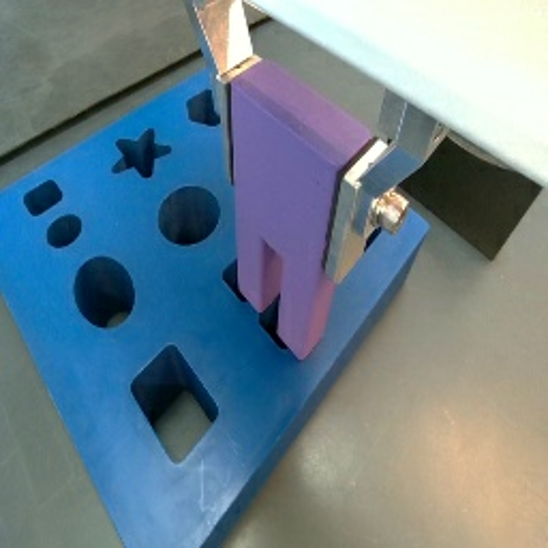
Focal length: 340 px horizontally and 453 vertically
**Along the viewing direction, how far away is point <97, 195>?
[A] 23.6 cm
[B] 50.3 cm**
[A]

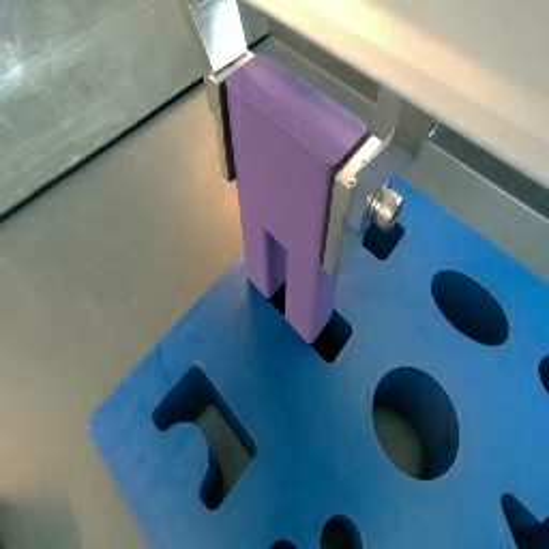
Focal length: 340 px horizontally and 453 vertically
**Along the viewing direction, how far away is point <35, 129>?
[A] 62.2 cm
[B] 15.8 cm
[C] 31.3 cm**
[C]

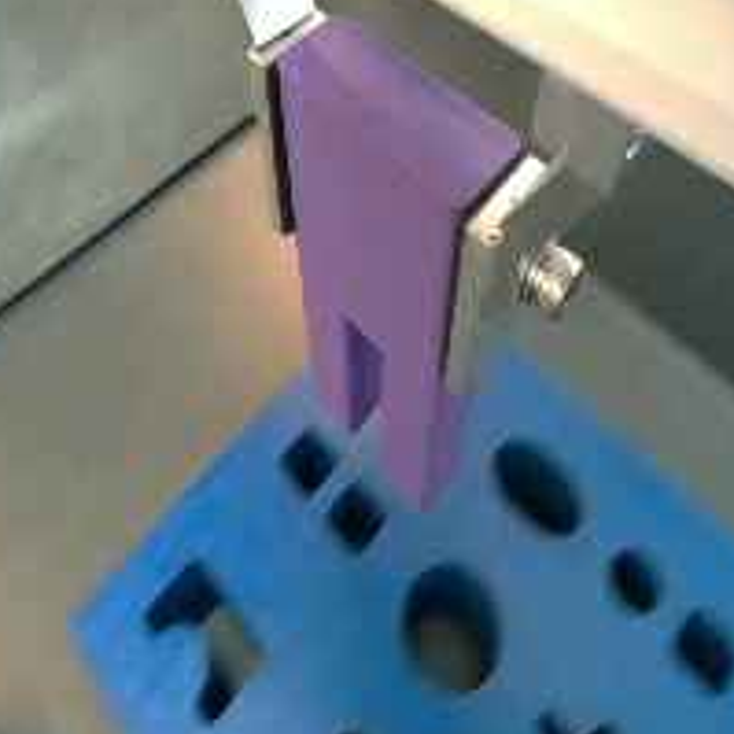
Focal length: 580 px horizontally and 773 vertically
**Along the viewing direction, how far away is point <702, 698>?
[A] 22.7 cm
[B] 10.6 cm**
[A]

